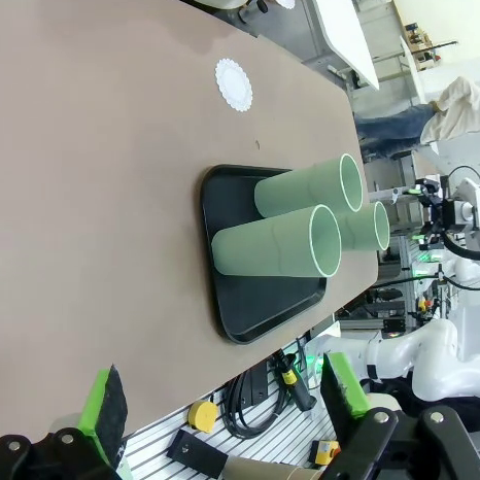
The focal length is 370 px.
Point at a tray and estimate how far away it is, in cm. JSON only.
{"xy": [252, 305], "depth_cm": 56.8}
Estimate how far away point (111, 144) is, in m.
0.404
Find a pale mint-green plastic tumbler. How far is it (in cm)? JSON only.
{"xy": [296, 243], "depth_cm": 40.9}
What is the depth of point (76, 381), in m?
0.337
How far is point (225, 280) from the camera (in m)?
0.527
